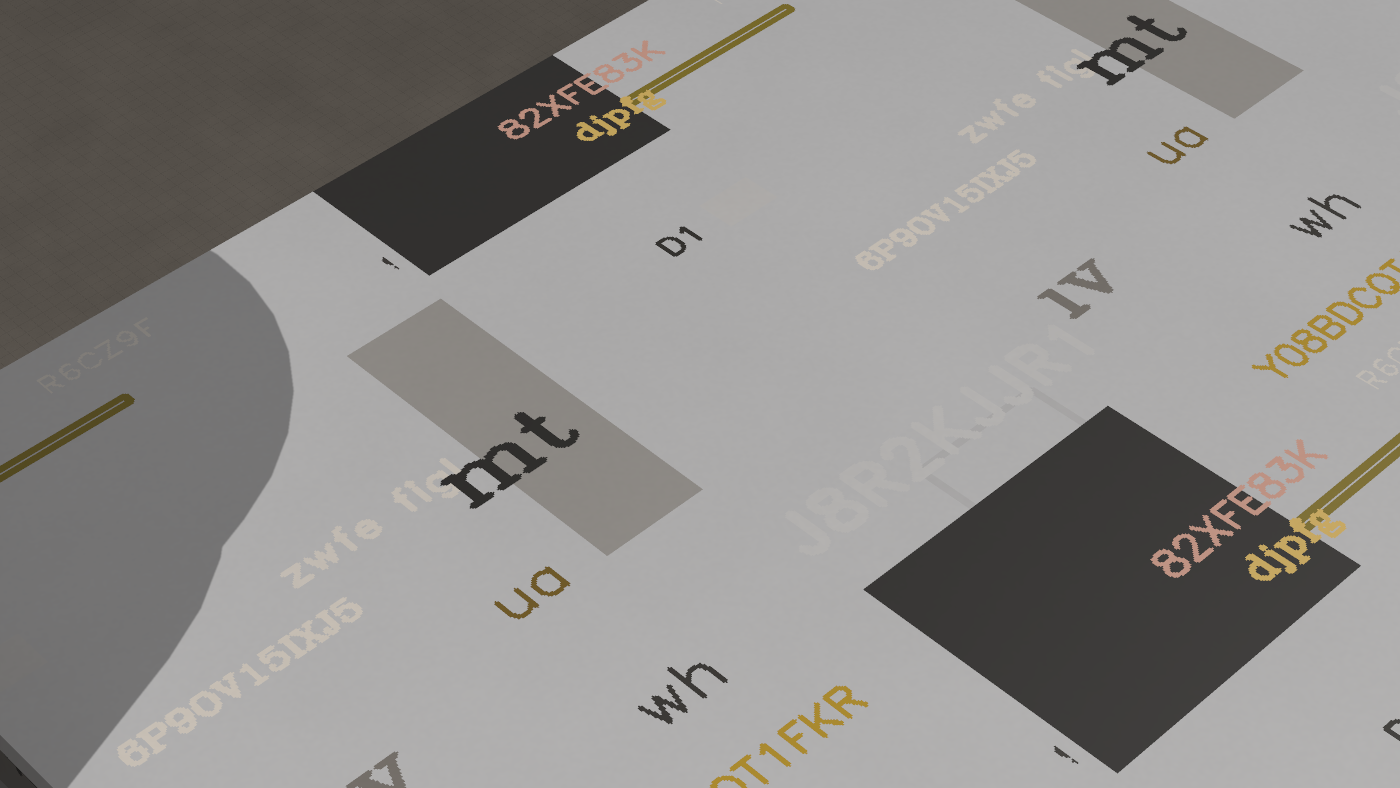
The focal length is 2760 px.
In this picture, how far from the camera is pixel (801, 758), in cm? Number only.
26.0

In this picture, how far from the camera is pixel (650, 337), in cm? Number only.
30.4

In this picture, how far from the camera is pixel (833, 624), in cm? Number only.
27.3

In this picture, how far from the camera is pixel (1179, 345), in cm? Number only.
30.1

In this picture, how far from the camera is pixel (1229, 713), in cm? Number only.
26.3

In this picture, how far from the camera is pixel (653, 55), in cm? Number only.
34.2

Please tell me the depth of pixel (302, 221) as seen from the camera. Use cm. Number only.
32.0

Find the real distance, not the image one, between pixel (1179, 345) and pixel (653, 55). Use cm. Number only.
8.0

